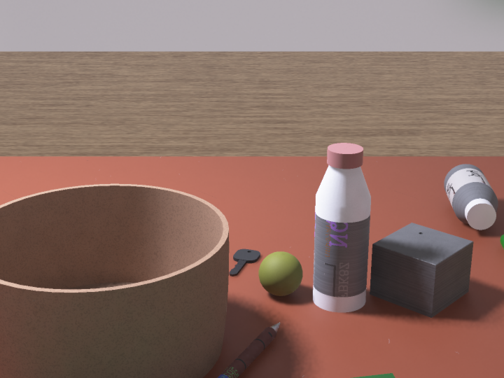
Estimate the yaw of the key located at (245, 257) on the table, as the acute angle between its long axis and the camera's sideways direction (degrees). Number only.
71

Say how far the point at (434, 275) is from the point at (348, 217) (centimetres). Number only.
8.9

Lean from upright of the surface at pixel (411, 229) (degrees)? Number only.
90

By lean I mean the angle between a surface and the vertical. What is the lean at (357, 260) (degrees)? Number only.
0

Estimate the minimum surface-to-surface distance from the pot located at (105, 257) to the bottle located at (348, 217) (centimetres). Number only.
8.6

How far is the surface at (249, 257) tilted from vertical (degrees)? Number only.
88

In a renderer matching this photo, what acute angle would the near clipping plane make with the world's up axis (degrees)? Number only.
21

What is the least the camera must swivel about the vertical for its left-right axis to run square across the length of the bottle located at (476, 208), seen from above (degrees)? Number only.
3

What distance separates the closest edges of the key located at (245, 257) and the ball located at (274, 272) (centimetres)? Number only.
3.6

